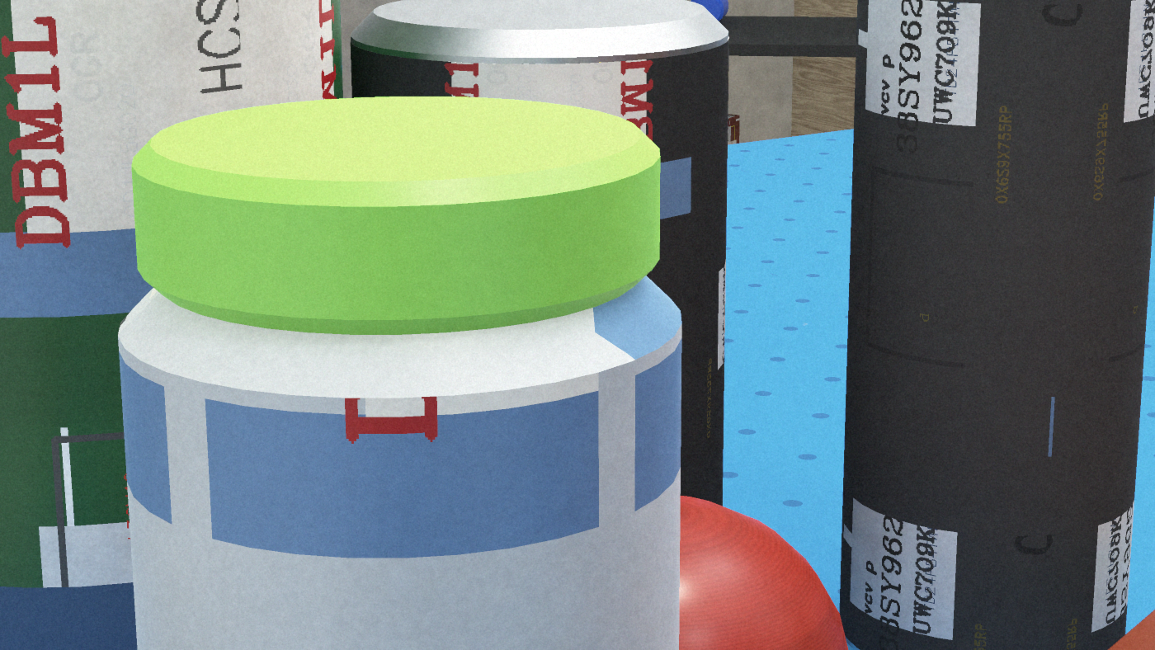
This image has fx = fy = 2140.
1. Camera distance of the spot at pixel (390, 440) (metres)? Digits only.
0.203
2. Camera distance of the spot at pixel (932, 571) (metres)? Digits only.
0.377
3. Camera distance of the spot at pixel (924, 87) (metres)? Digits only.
0.358
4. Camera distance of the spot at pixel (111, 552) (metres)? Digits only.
0.332
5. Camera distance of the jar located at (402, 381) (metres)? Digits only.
0.203
